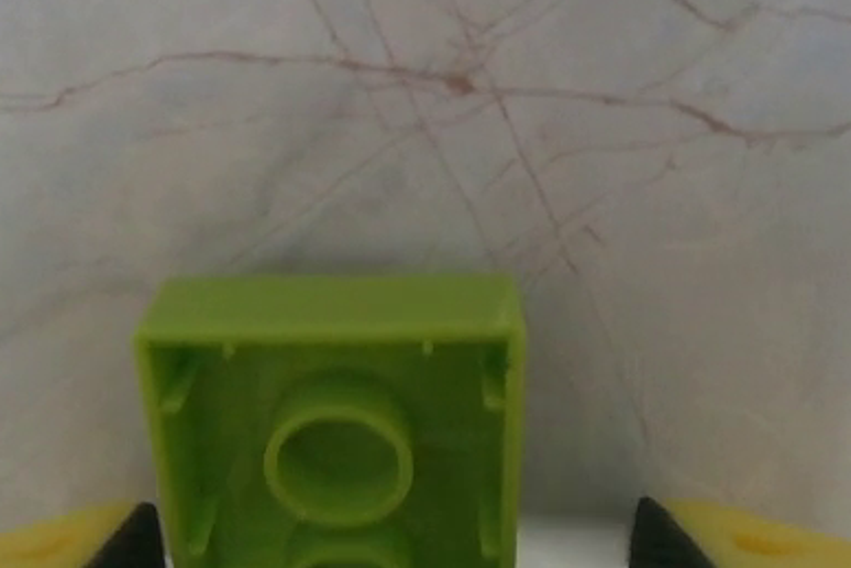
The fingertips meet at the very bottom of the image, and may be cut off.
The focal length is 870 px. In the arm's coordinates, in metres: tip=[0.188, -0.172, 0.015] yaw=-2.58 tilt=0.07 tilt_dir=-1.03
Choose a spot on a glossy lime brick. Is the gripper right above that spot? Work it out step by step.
Glossy lime brick: pixel (337, 414)
Spot straight below the gripper: (397, 545)
Gap right in the image: about -0.005 m
Gap up in the image: about 0.024 m
Image right, in the arm's axes = (cos(yaw), sin(yaw)) = (cos(-2.58), sin(-2.58)) = (-0.846, -0.533)
Image up, in the arm's axes = (-sin(yaw), cos(yaw)) = (0.533, -0.846)
Move = gap right * image right + gap up * image up = -0.005 * (-0.846, -0.533) + 0.024 * (0.533, -0.846) = (0.017, -0.018) m
New position = tip + move = (0.188, -0.172) + (0.017, -0.018) = (0.205, -0.190) m
Distance to move = sqrt(0.017^2 + (-0.018)^2) = 0.025 m
Lined up (within 0.02 m)? 0.025 >= 0.02, so no
